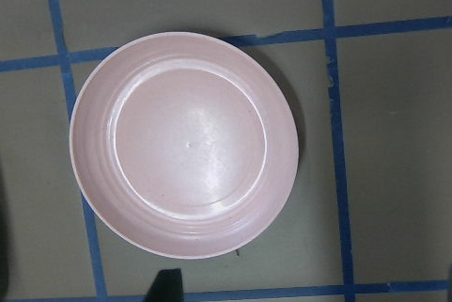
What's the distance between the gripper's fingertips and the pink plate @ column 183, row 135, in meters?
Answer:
approximately 0.266 m
